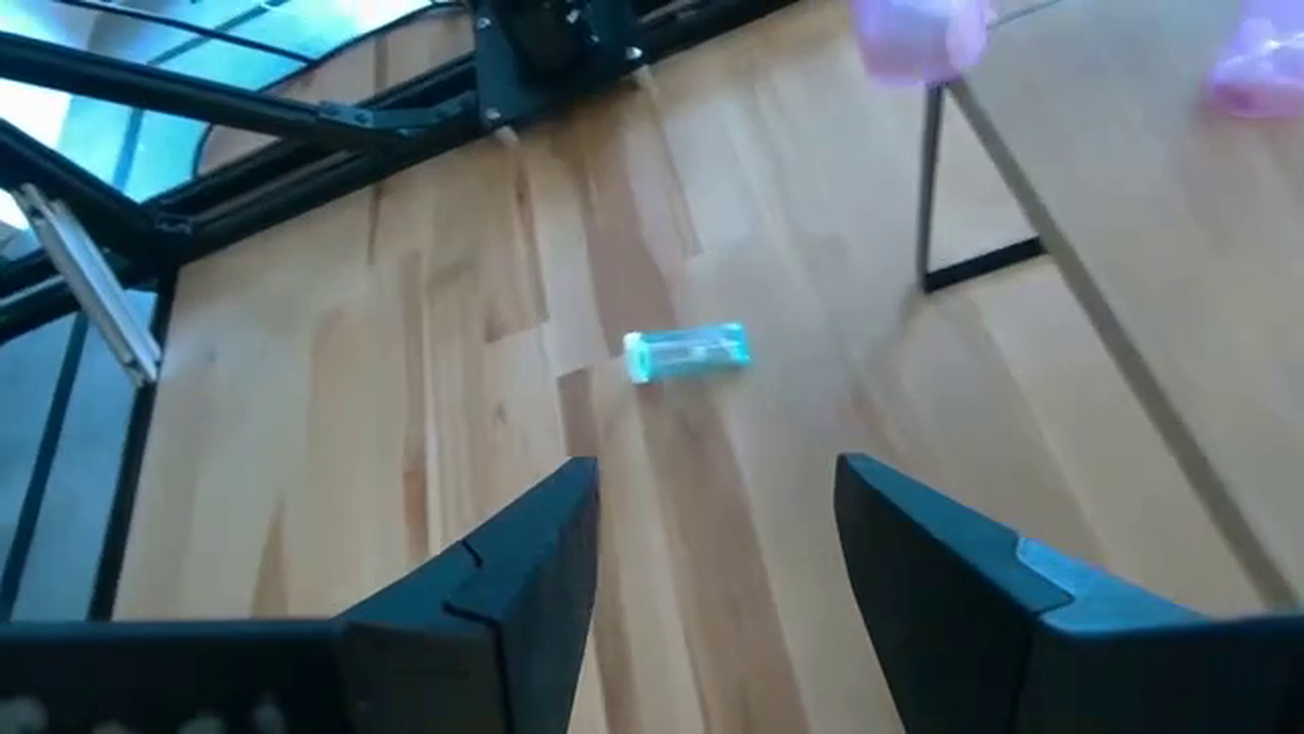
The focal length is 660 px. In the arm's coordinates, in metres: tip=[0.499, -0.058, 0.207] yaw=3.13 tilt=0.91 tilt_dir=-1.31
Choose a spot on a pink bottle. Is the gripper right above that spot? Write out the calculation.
Pink bottle: at (1256, 80)
Going straight down, the gripper lands at: (842, 633)
Offset right in the image ≈ 0.128 m
Offset up in the image ≈ 0.107 m
Image right, in the arm's axes = (cos(yaw), sin(yaw)) = (cos(3.13), sin(3.13)) = (-1.000, 0.012)
Image up, in the arm's axes = (-sin(yaw), cos(yaw)) = (-0.012, -1.000)
Move = offset right × image right + offset up × image up = 0.128 × (-1.000, 0.012) + 0.107 × (-0.012, -1.000) = (-0.129, -0.105) m
Target = tip + move = (0.499, -0.058) + (-0.129, -0.105) = (0.370, -0.163) m
Length of the move = √((-0.129)² + (-0.105)²) = 0.166 m
Lined up (within 0.02 m)? 0.166 ≥ 0.02, so no
